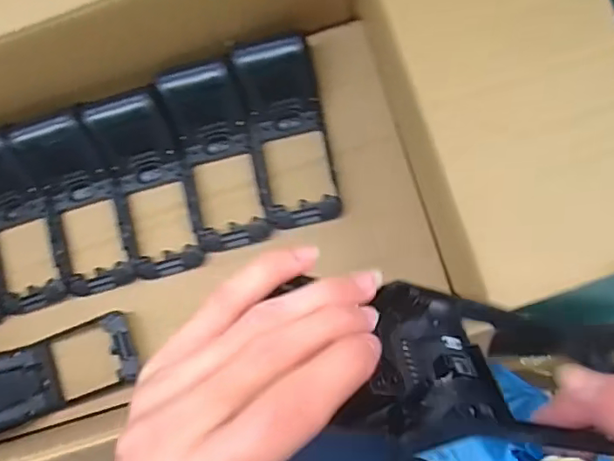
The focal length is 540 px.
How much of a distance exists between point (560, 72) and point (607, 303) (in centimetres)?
34.5

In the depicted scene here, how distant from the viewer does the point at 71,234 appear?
0.566 metres

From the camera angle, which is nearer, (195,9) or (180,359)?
(180,359)

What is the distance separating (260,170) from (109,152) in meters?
0.151

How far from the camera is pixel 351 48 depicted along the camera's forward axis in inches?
20.38

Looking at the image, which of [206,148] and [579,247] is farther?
[206,148]

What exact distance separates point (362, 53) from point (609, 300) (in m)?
0.398

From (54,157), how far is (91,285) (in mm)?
132

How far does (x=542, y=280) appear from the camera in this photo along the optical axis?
405 millimetres

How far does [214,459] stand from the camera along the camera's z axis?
0.525 ft

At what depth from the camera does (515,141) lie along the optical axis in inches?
15.79

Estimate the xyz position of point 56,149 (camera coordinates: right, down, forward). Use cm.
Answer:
(-24.6, -7.9, 53.9)

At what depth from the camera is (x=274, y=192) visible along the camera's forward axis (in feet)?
1.760

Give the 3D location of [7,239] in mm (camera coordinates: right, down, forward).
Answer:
(-311, 10, 574)

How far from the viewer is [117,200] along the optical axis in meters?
0.555

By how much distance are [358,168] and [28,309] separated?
366 mm

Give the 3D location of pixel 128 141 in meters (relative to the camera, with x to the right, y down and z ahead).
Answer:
(-0.175, -0.088, 0.538)

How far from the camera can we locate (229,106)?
52.9 cm

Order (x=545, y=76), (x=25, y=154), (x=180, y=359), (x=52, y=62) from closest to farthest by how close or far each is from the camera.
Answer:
(x=180, y=359) < (x=545, y=76) < (x=52, y=62) < (x=25, y=154)

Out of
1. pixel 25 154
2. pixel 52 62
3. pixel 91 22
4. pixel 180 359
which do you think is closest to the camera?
pixel 180 359

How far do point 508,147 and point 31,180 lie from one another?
45.9 centimetres

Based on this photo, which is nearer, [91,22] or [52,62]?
[91,22]

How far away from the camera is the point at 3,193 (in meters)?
0.561
